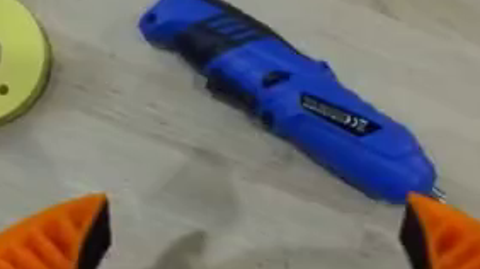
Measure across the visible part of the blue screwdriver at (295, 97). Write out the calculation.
Physical span ≈ 5.3 cm
Edge pixels: (273, 131), (321, 61)
Span in the image = √((321 - 273)² + (131 - 61)²) = 85 px
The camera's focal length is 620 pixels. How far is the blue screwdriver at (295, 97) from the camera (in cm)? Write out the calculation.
Depth = focal length × physical span / span in the image = 620 × 5.3 / 85 = 38.7 cm
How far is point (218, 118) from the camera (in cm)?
41.2
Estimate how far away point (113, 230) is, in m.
0.399
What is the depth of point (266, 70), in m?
0.375
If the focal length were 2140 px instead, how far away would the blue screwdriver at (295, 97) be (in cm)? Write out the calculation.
Depth = focal length × physical span / span in the image = 2140 × 5.3 / 85 = 133.4 cm
